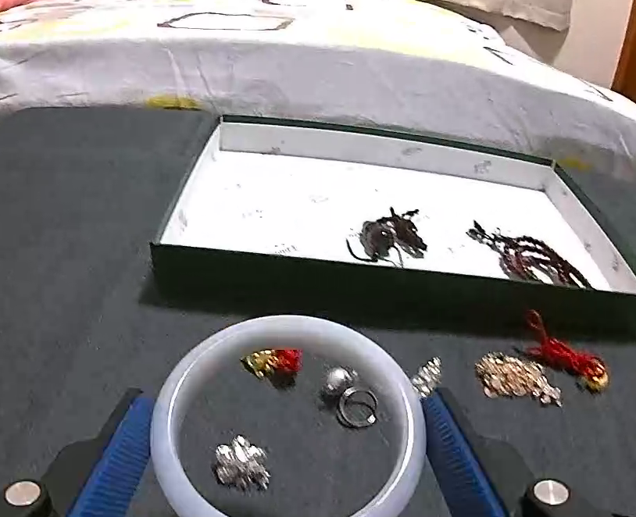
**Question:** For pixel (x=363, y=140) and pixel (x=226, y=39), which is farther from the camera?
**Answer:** pixel (x=226, y=39)

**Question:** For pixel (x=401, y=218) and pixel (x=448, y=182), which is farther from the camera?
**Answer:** pixel (x=448, y=182)

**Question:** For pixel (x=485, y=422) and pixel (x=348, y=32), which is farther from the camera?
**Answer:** pixel (x=348, y=32)

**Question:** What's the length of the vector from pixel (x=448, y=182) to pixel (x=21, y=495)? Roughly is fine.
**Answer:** 16 inches

